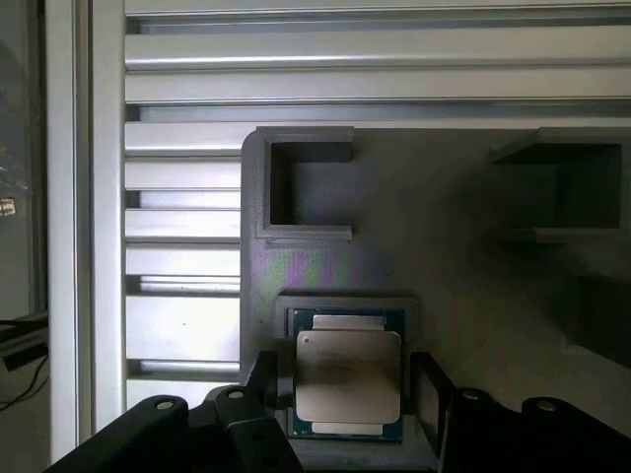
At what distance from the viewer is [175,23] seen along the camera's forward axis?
176 mm

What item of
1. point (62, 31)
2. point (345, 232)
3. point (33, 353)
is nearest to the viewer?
point (345, 232)

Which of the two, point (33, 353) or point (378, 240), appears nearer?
point (378, 240)

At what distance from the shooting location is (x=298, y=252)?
6.53 inches

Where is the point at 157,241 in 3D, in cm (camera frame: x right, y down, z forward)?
(-7.3, 0.0, 17.9)

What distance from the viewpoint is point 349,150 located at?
5.56 inches

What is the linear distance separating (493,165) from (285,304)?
10.4 cm

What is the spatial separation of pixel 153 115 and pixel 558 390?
0.22 metres

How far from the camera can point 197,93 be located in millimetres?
174

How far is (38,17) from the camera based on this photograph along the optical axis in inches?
7.12

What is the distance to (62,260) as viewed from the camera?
17.6 cm

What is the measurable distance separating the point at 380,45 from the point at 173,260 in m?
0.13

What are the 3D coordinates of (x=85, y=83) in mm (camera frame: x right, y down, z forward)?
(-107, -73, 178)

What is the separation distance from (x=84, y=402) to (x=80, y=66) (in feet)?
0.51

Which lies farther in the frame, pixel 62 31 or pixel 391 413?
pixel 62 31

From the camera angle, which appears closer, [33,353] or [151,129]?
[151,129]

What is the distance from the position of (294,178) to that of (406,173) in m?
0.05

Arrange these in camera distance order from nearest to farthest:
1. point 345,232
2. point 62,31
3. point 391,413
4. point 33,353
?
point 345,232 < point 391,413 < point 62,31 < point 33,353

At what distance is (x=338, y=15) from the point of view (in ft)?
0.56

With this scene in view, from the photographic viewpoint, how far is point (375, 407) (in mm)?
151

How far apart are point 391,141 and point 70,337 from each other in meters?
0.17

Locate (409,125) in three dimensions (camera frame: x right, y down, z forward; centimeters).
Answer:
(4.1, -5.0, 16.9)

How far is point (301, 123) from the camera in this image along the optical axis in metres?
0.17
